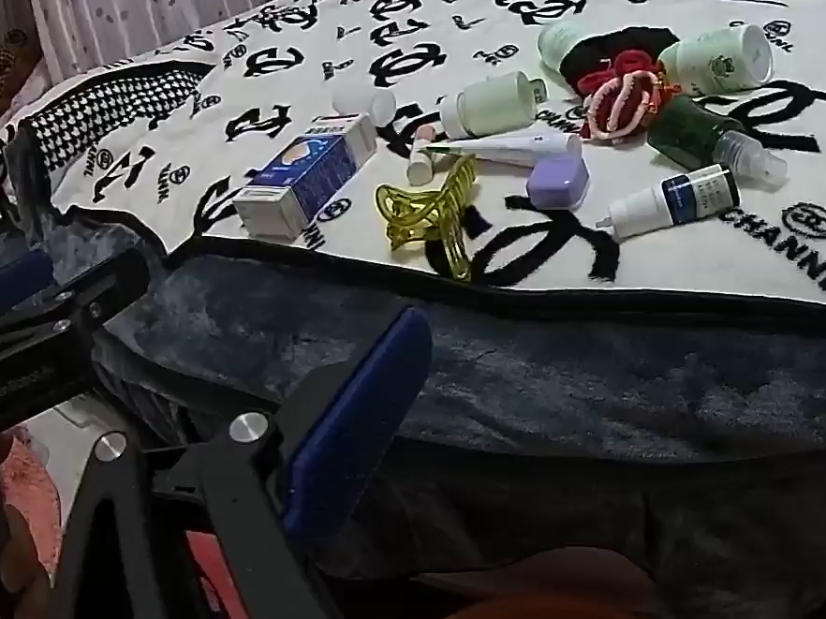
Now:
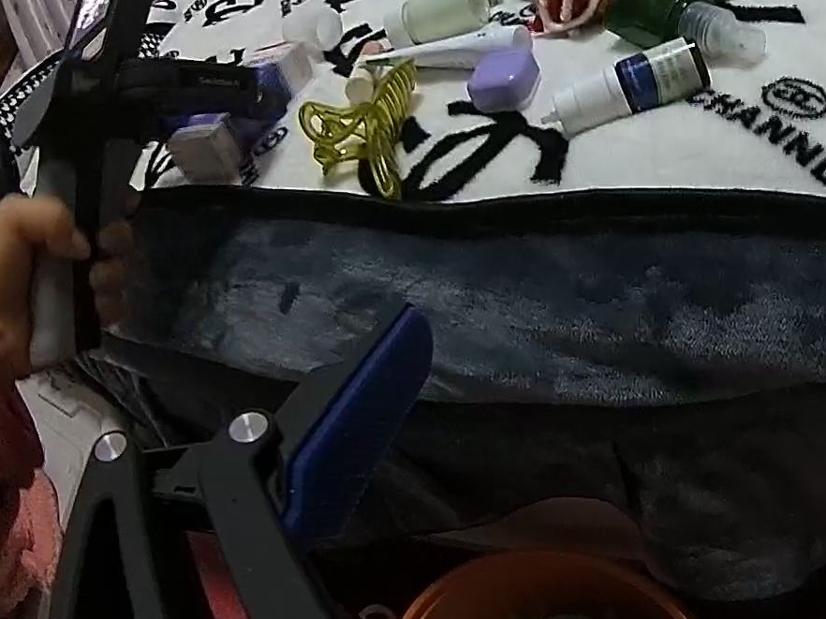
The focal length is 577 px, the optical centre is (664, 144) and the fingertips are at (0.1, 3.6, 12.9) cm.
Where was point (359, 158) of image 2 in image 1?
[426, 240]
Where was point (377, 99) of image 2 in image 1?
[446, 189]
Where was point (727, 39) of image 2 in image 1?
[755, 166]
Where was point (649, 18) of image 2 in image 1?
[687, 138]
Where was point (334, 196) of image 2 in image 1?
[411, 273]
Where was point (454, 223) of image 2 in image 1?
[523, 307]
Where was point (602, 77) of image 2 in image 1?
[650, 192]
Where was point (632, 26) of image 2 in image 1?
[671, 144]
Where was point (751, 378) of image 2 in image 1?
[763, 445]
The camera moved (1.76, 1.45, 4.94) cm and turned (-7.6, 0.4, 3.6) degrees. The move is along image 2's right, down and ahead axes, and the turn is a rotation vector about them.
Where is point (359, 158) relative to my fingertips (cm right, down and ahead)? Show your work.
In image 1: (426, 240)
Lens distortion: too large to triangulate
Estimated depth ≈ 25.4 cm
Right of the camera ≈ -14.9 cm
Down from the camera ≈ 0.7 cm
From the fingertips = (right, down, depth) − fingertips = (-14.9, 0.7, 25.4) − (0.1, 3.6, 12.9) = (-15.0, -2.9, 12.5) cm
If I closed now, would that point be between the fingertips? no
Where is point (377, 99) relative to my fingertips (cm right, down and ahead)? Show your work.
In image 1: (446, 189)
Lens distortion: too large to triangulate
Estimated depth ≈ 25.8 cm
Right of the camera ≈ -14.1 cm
Down from the camera ≈ -2.2 cm
From the fingertips = (right, down, depth) − fingertips = (-14.1, -2.2, 25.8) − (0.1, 3.6, 12.9) = (-14.2, -5.8, 12.9) cm
If I closed now, would that point be between the fingertips? no
